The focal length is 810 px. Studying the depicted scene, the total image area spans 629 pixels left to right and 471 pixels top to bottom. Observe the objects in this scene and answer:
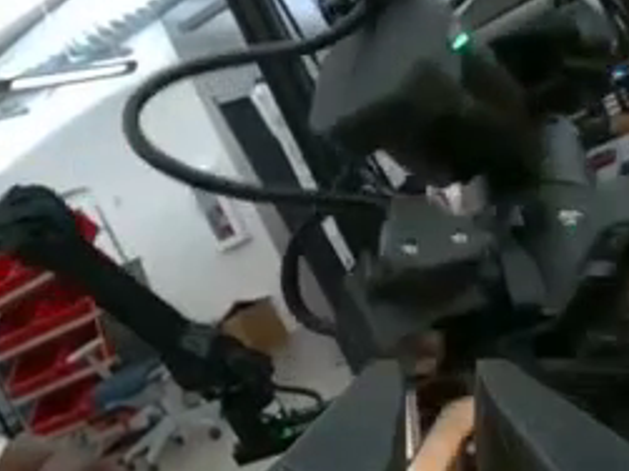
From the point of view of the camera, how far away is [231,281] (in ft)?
17.693

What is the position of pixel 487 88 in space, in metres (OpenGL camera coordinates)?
(0.066, 0.056, -0.307)

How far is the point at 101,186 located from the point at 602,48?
5.101 m

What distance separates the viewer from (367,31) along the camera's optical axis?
31.9cm

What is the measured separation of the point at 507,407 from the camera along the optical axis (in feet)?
0.288

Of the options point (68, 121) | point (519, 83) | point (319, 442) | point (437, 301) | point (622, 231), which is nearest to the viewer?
point (319, 442)

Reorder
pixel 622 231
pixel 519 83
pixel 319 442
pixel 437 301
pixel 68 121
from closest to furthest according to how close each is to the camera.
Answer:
pixel 319 442 → pixel 622 231 → pixel 437 301 → pixel 519 83 → pixel 68 121

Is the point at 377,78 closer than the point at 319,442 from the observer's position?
No

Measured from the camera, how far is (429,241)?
289 millimetres

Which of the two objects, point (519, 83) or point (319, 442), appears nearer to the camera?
point (319, 442)

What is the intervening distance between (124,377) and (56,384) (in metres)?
0.383

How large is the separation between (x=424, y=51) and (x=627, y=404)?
0.141 meters

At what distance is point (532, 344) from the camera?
0.921 feet

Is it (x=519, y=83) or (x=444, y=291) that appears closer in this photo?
(x=444, y=291)

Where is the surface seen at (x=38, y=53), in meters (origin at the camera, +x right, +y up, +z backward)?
(-1.656, 1.097, -5.056)

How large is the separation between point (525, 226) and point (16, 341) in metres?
4.849

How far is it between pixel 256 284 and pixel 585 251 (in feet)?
17.116

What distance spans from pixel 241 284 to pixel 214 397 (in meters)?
4.470

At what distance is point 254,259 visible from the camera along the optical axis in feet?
17.826

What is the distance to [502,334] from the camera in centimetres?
29.5

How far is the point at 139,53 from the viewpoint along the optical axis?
17.236 ft

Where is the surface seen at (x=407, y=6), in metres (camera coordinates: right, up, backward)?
(0.036, 0.088, -0.312)

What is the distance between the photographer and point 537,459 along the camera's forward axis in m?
0.076
